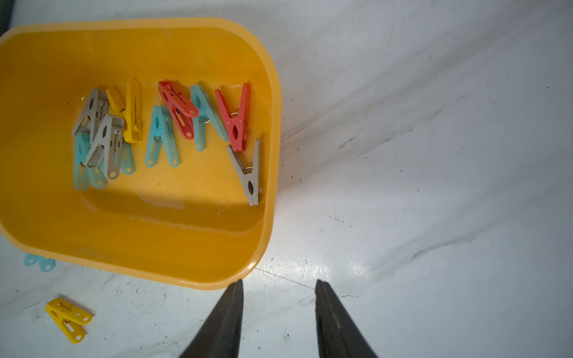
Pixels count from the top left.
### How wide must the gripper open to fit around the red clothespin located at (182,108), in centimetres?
2.2 centimetres.

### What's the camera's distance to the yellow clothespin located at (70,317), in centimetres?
23.0 centimetres.

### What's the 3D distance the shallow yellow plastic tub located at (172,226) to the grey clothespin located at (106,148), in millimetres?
92 millimetres.

